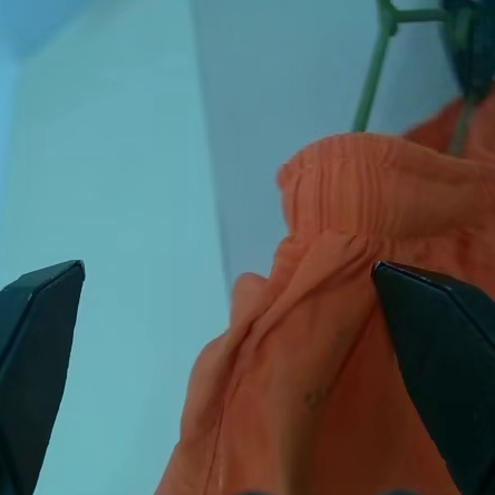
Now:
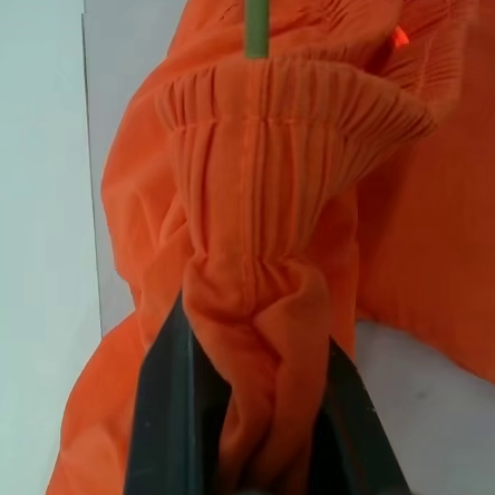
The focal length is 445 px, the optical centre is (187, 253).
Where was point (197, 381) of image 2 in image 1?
on the gripper
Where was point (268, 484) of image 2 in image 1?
on the gripper
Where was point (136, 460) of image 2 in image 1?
on the gripper
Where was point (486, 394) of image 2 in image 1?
out of view
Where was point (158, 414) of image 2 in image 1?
on the gripper
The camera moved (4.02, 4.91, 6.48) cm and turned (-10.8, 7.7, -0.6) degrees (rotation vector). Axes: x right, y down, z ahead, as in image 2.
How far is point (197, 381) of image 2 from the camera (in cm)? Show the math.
Same point in image 1: it moves with the camera, so can't triangulate
Estimated depth ≈ 6.0 cm
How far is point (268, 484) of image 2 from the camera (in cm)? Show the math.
Same point in image 1: it moves with the camera, so can't triangulate
Estimated depth ≈ 6.2 cm
